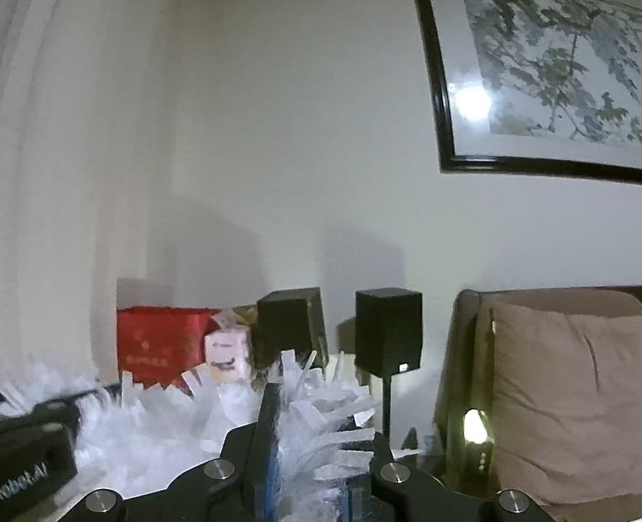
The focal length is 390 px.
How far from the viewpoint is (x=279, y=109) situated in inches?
49.91

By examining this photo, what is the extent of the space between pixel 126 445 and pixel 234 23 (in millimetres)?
1554

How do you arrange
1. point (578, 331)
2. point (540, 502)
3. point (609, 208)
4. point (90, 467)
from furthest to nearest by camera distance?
point (609, 208) > point (578, 331) > point (540, 502) > point (90, 467)

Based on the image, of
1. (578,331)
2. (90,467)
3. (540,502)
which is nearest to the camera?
(90,467)

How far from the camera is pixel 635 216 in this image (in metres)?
1.05

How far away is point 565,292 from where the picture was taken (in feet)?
3.26

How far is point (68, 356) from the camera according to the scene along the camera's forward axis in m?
0.70

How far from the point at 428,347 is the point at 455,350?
0.293 ft

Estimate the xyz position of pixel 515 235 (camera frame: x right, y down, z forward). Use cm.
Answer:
(62.1, -9.0, 114.0)

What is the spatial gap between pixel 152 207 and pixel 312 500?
1260mm

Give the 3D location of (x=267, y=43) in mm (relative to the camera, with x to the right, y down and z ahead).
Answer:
(-187, -806, 1270)

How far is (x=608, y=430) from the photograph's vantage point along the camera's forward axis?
0.71 m

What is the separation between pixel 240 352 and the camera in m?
0.92

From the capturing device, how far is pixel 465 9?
1160 mm

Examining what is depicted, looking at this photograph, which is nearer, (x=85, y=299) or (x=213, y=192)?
(x=85, y=299)

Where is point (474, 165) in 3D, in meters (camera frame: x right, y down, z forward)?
(0.491, -0.312, 1.163)

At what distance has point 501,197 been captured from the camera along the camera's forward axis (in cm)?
115.0

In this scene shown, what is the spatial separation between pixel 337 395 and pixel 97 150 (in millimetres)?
966

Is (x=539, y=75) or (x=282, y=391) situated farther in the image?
(x=539, y=75)

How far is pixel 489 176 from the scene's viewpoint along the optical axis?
1.16 metres

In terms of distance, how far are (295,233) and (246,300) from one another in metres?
0.27

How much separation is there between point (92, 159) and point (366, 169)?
815 mm
